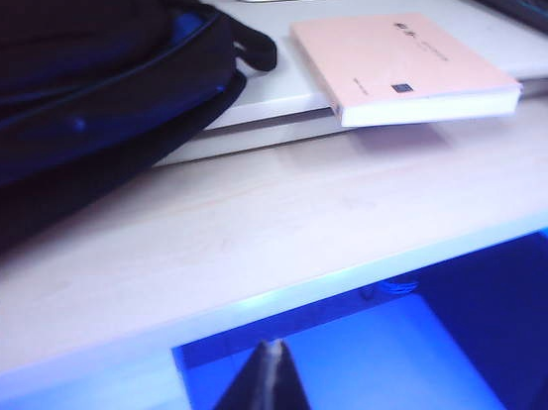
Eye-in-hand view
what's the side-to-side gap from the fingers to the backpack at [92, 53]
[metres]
left by 0.132 m
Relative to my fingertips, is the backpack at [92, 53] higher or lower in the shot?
higher
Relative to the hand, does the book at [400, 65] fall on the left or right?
right
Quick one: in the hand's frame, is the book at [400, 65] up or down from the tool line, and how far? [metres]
down by 0.032 m
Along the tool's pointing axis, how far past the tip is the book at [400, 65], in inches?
approx. 13.3 in
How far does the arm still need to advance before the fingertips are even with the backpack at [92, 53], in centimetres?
approx. 21.3 cm
